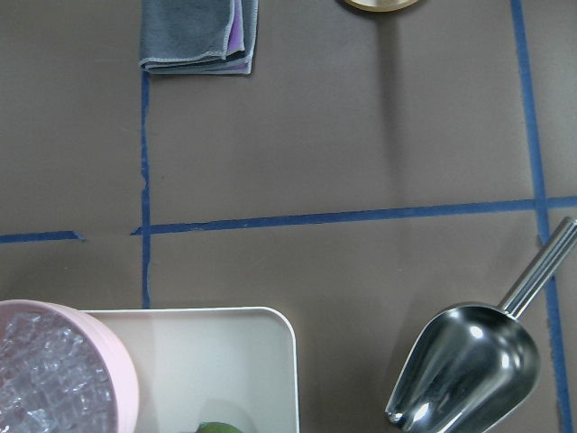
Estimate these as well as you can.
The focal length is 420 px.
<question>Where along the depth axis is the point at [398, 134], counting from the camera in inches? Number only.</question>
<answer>16.7</answer>
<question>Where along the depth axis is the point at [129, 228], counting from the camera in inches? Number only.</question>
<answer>18.4</answer>
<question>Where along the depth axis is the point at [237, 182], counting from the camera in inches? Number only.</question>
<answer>17.7</answer>
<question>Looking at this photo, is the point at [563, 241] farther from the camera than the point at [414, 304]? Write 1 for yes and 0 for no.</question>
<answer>0</answer>
